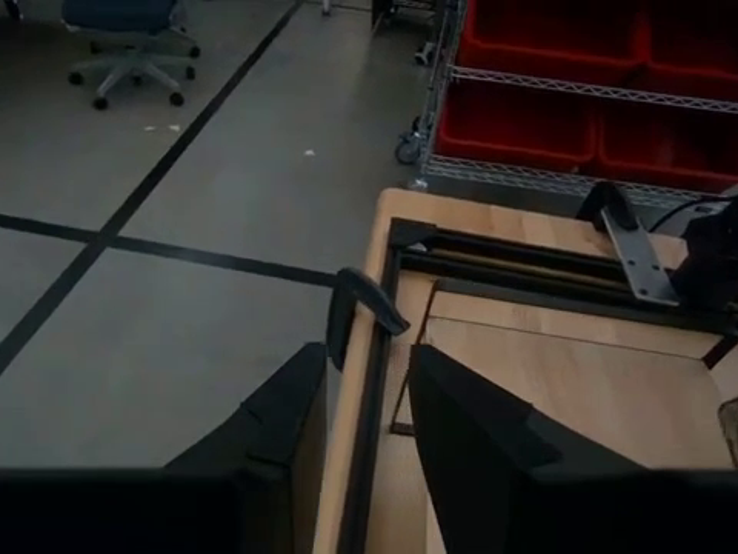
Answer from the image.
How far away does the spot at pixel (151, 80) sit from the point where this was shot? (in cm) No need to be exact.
277

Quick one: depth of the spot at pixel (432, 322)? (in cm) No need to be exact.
56

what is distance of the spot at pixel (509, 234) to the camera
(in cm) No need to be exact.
71

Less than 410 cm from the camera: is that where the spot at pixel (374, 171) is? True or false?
true

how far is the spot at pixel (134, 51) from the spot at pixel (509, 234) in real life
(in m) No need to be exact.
2.79

